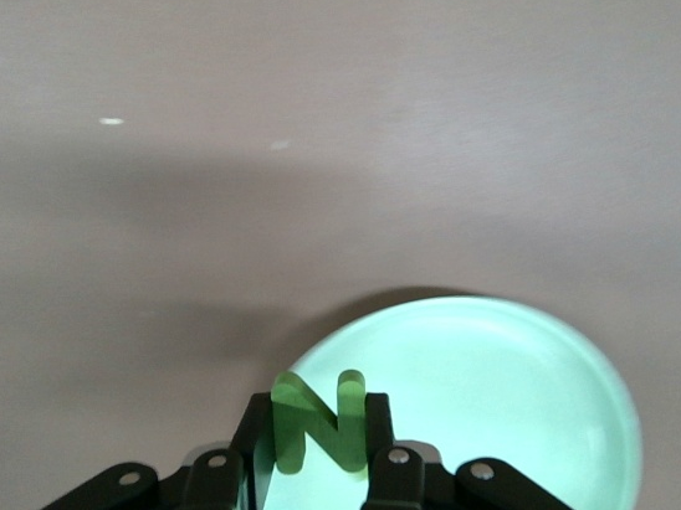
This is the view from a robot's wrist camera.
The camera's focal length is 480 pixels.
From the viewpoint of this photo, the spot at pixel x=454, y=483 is 4.4 inches away.
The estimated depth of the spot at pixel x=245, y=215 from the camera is 9.5 inches.
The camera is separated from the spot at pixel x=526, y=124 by 9.3 inches.
